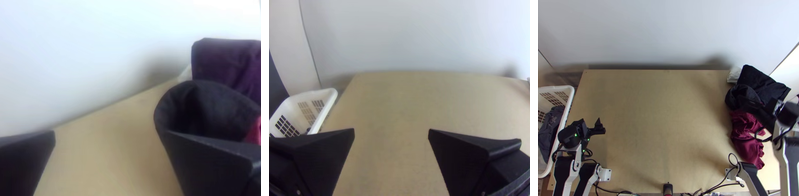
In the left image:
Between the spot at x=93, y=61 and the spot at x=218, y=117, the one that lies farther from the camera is the spot at x=93, y=61.
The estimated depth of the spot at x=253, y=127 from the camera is 173 millimetres.
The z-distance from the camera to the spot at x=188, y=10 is 536 millimetres.
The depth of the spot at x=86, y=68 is 642 millimetres.
